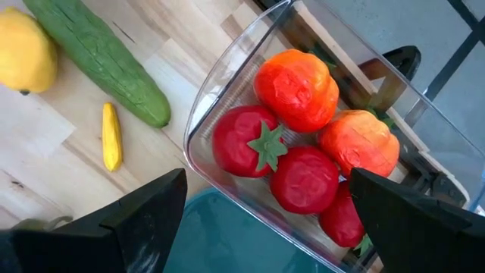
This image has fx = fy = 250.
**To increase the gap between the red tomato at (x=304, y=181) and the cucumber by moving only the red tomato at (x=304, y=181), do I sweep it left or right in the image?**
right

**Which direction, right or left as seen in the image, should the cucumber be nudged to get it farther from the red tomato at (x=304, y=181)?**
left

